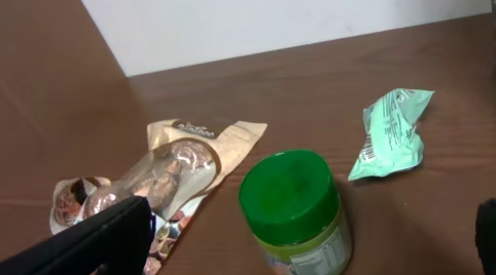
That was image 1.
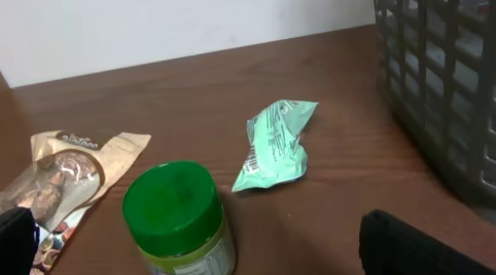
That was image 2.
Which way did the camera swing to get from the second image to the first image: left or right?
left

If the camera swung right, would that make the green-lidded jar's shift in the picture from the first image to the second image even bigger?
yes

